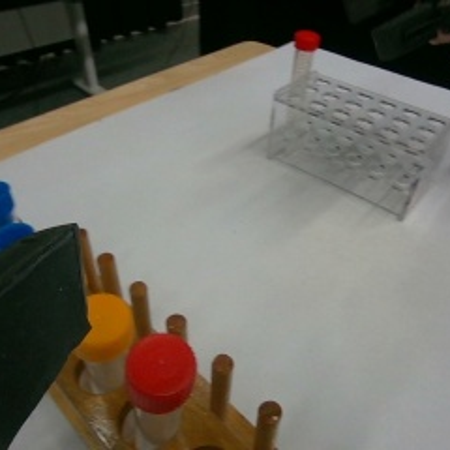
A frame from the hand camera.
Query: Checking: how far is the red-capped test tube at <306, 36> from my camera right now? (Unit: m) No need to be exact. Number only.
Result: 0.35
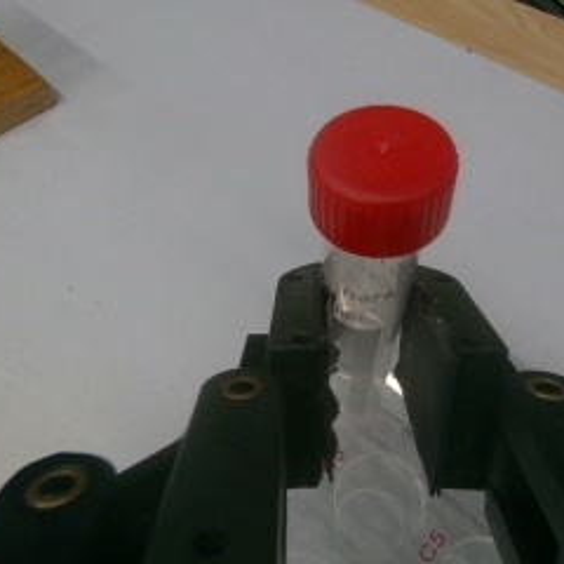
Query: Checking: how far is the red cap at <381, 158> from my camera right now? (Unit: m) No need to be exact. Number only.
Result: 0.06
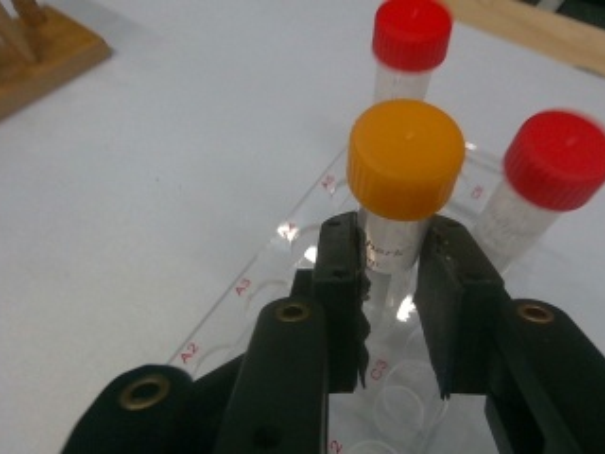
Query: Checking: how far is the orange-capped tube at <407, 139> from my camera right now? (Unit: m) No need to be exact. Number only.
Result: 0.06
